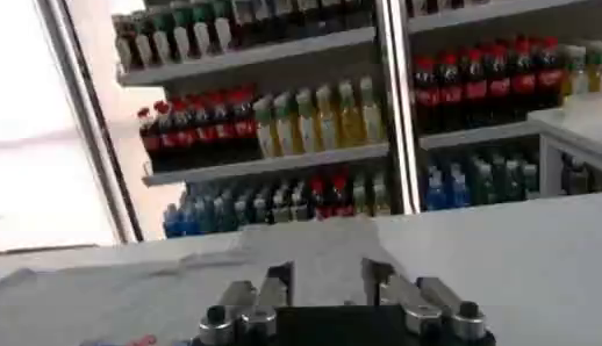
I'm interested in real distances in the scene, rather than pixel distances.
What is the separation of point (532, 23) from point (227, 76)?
1.152m

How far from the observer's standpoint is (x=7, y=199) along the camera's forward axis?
2.364 m

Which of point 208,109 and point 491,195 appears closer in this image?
point 491,195

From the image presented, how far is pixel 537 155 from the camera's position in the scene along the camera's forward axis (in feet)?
4.119

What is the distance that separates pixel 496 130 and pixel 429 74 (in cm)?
26.8

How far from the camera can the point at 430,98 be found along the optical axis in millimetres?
1178

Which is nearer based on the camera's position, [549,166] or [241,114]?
[549,166]

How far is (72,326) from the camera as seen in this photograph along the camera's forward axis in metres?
0.419

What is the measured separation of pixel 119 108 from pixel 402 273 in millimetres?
1974

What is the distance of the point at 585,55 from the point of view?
3.560 feet

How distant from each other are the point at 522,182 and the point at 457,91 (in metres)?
0.361

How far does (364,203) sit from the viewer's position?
1304 mm

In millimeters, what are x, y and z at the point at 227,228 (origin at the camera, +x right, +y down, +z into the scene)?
(-271, 205, 1428)

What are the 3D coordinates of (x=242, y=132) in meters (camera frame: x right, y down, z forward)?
(-0.199, -0.135, 1.337)

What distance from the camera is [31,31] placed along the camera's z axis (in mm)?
2042

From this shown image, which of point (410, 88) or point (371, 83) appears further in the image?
point (371, 83)

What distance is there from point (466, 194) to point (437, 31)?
1.938 feet

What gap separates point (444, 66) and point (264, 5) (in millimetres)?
599

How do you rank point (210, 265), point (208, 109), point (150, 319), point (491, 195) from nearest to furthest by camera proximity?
1. point (150, 319)
2. point (210, 265)
3. point (491, 195)
4. point (208, 109)

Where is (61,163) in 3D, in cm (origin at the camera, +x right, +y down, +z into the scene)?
(-134.5, -5.3, 221.9)

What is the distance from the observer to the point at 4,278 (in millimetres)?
593

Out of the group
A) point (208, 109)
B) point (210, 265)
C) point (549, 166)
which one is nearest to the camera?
point (210, 265)

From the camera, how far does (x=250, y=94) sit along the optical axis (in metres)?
1.370
